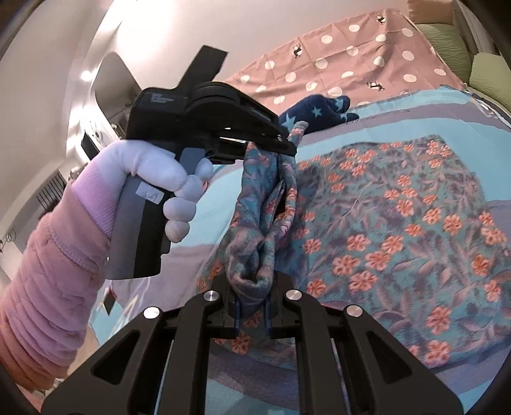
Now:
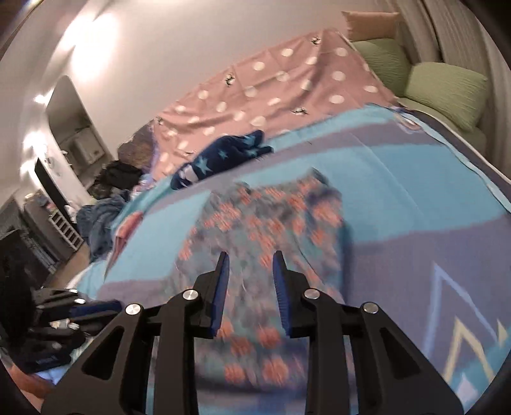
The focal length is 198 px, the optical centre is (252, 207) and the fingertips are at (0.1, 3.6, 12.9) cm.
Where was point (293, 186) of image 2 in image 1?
[419, 142]
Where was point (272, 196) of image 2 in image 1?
[403, 150]
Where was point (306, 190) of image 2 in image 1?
[435, 148]
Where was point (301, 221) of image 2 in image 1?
[444, 178]
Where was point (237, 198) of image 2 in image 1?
[362, 149]
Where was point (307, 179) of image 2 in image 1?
[430, 138]
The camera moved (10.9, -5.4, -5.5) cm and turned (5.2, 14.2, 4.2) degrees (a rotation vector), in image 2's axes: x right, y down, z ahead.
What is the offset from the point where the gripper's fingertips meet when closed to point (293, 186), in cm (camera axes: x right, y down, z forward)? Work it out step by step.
In image 1: (419, 142)
Lens distortion: too large to triangulate
Depth by eye ≈ 31.9 cm
Right of the camera ≈ 6.6 cm
Down from the camera ≈ -3.6 cm
Offset = (right, down, depth) − fingertips = (6.6, -3.6, 31.9) − (0.1, 3.6, 12.9) = (6.5, -7.2, 19.0) cm
Between the fingers? no
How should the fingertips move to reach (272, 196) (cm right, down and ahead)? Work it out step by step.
In image 1: (403, 150)
Lens distortion: too large to triangulate
Depth by eye ≈ 31.9 cm
Right of the camera = (x − centre x) × depth / focal length = (272 − 252) × 31.9 / 198 = 3.2 cm
Down from the camera = (y − centre y) × depth / focal length = (196 − 207) × 31.9 / 198 = -1.8 cm
Offset = (right, down, depth) − fingertips = (3.2, -1.8, 31.9) − (0.1, 3.6, 12.9) = (3.1, -5.4, 19.0) cm
Between the fingers? no
